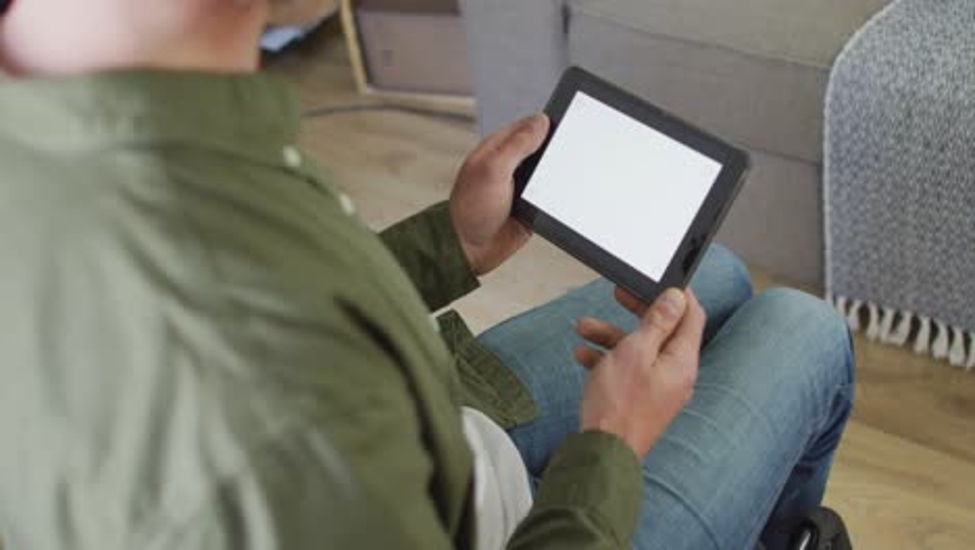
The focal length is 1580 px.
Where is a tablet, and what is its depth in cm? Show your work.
Location: (626, 186)
Edge pixels: (548, 134), (709, 242)
Span in the image = √((709 - 548)² + (242 - 134)²) = 194 px
True span ≈ 19.0 cm
Distance = focal length × true span / span in the image = 1580 × 19.0 / 194 = 154.7 cm
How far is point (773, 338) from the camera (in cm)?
157.0
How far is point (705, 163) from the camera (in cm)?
150.2
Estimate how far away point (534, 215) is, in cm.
158.2
